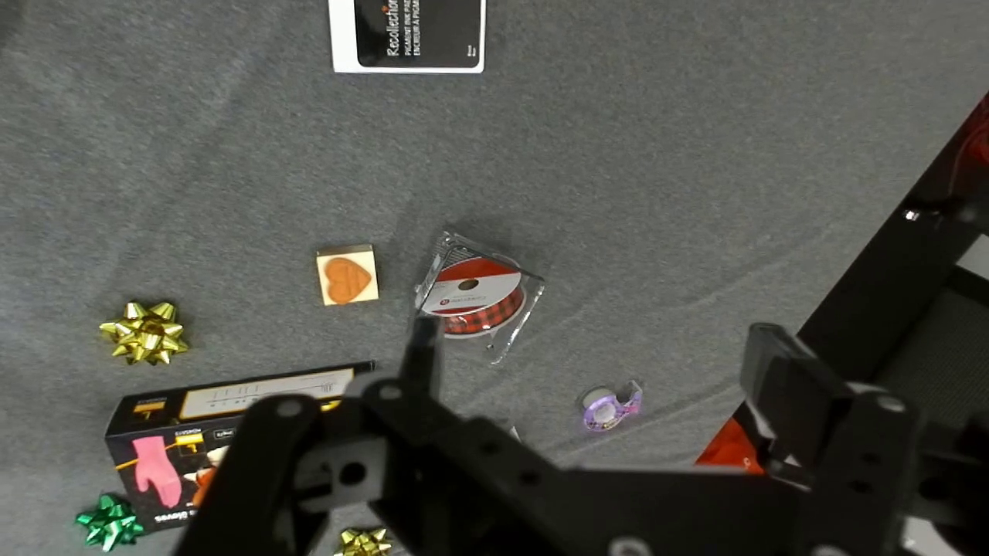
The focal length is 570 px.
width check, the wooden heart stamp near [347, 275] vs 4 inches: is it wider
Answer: nope
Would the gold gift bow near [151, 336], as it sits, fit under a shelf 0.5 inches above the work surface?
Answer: nope
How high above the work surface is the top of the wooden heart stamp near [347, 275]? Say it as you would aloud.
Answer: one inch
